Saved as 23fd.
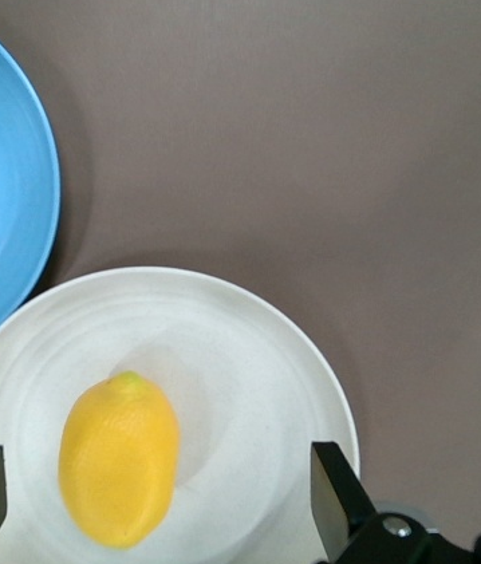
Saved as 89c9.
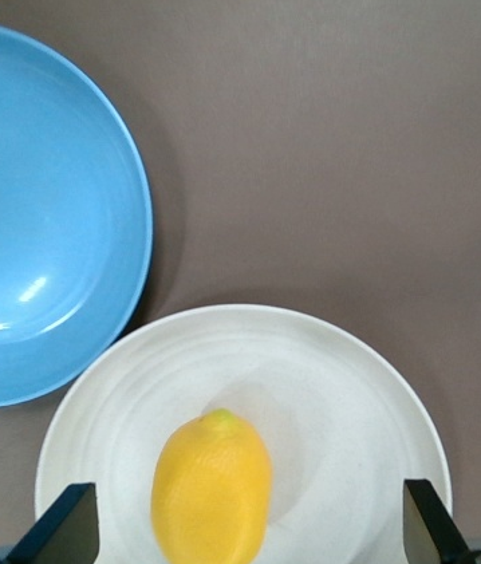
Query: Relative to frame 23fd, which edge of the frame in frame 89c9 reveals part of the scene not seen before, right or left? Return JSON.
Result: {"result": "left"}
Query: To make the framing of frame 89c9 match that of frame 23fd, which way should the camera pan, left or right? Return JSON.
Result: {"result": "right"}
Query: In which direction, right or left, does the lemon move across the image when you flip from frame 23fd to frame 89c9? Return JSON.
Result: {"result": "right"}
